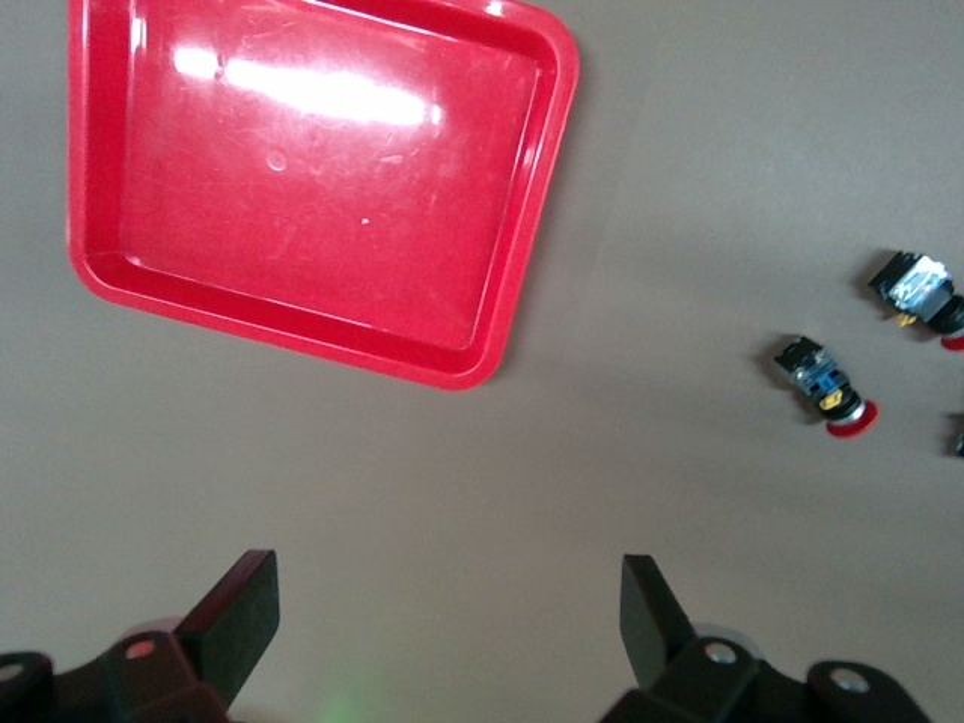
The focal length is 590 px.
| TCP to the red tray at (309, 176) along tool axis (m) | 0.281 |
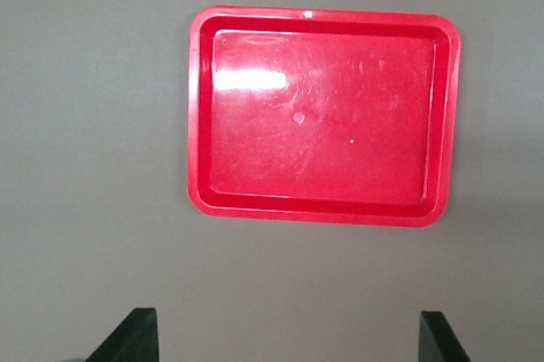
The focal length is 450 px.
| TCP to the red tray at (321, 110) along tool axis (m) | 0.428 |
